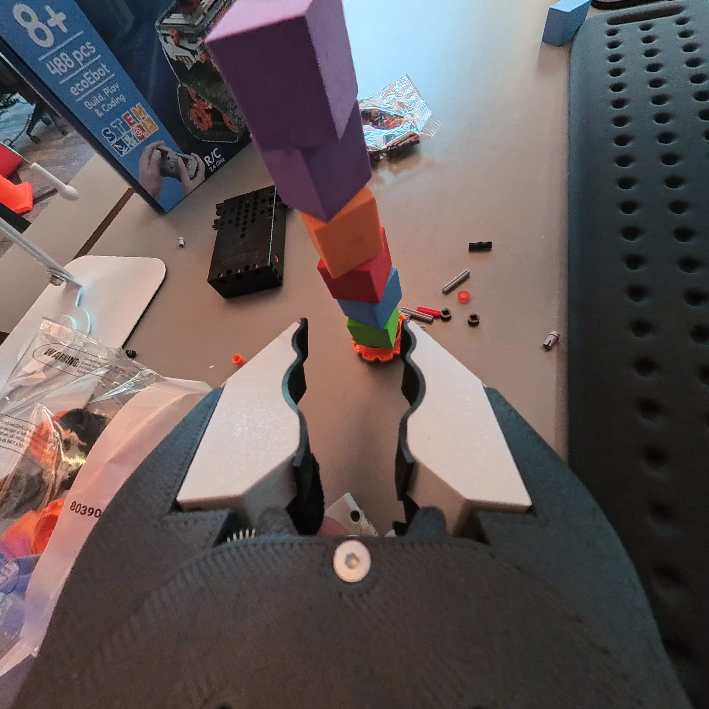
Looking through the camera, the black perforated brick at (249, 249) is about 9.8 inches away.
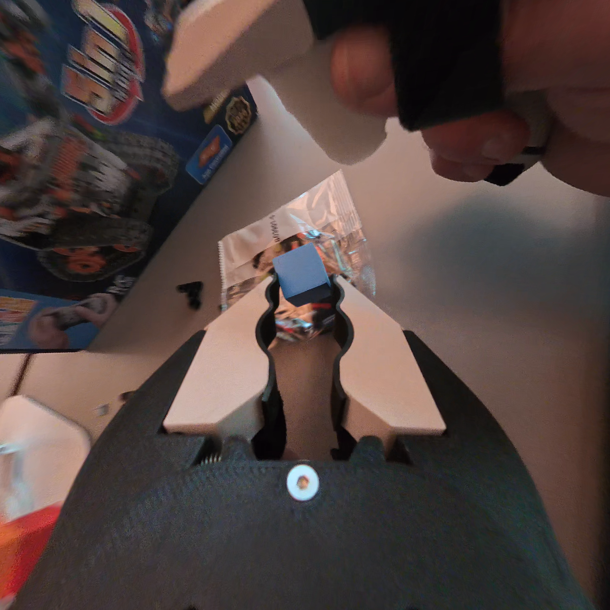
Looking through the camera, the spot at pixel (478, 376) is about 6.0 inches away.
